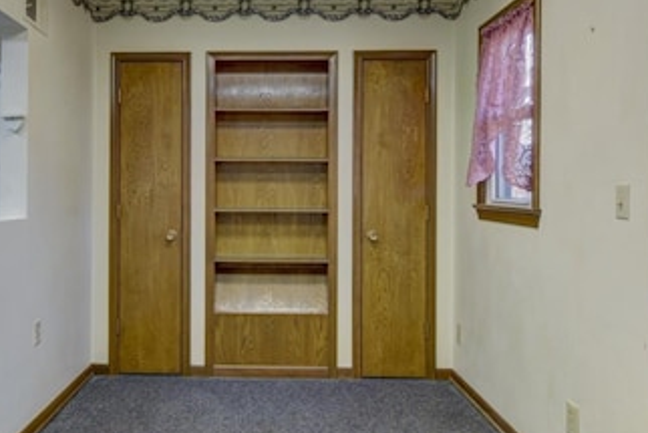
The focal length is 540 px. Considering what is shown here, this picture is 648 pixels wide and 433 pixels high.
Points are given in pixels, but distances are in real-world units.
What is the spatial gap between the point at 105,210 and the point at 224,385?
4.58 ft

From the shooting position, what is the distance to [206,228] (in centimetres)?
356

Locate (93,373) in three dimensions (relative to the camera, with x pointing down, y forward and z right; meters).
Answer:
(1.04, 3.51, -1.56)

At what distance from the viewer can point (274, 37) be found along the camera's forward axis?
3530 millimetres

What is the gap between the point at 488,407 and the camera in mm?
3159

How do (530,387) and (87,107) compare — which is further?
(87,107)

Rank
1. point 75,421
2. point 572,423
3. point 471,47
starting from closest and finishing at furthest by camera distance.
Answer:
point 572,423 < point 75,421 < point 471,47

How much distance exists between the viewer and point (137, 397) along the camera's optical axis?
318cm

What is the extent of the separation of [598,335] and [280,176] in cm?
221

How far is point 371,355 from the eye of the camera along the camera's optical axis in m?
3.69

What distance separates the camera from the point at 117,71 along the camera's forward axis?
3.47 metres

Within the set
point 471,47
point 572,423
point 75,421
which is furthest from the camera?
point 471,47

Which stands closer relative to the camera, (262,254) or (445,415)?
(445,415)

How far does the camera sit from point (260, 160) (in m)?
3.72

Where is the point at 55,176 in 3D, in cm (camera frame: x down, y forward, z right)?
(-23, 286, -152)

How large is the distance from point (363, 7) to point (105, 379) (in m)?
2.98

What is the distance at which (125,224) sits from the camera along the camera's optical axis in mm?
3527

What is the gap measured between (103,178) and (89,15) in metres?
1.09

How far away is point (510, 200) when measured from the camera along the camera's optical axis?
309 cm

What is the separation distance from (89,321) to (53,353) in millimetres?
606

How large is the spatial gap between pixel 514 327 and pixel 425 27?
1982mm

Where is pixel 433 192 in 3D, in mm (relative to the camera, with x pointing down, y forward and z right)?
(-172, 3689, 694)

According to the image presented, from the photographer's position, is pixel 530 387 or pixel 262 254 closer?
pixel 530 387
